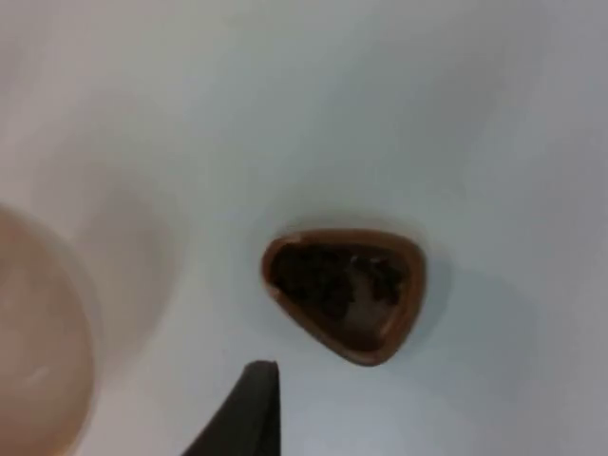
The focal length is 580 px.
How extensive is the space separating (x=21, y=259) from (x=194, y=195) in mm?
112

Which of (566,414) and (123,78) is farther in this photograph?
(123,78)

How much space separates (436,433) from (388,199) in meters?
0.138

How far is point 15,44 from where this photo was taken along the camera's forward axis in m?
0.374

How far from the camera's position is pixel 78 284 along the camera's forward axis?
354 millimetres

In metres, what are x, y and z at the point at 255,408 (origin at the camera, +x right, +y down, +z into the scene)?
(-0.008, 0.027, 0.095)

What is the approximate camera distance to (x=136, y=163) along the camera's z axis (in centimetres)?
36.1

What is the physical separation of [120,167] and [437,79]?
0.201 m

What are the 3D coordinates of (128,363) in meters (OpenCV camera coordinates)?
(-0.105, 0.072, 0.351)

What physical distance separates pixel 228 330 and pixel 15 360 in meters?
0.127

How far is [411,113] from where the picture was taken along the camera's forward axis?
1.139ft

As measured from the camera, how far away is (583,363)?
32.9 cm

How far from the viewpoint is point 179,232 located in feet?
1.167

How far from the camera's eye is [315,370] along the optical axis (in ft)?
1.124

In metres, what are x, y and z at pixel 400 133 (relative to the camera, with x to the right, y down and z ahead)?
(0.058, -0.067, 0.347)

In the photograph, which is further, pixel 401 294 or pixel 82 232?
pixel 82 232

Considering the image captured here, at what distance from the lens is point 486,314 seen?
1.101 ft

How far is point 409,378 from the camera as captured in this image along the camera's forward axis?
337mm

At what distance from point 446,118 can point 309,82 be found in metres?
0.085

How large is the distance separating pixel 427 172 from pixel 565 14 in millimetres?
122

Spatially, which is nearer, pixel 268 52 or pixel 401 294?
pixel 401 294
